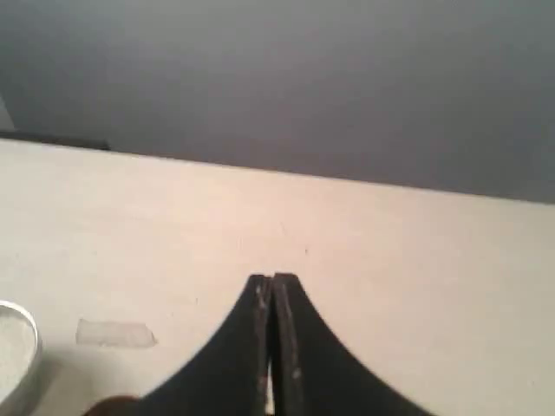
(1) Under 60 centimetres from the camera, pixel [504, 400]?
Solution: Yes
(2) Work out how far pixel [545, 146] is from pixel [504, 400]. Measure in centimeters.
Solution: 63.4 centimetres
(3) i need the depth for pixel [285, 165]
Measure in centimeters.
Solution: 104.1 centimetres
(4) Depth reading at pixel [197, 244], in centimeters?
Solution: 56.5 centimetres
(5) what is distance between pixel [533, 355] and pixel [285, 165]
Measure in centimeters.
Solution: 68.9 centimetres
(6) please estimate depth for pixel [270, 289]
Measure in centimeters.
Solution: 10.4 centimetres
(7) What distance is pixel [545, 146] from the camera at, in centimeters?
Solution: 86.2 centimetres
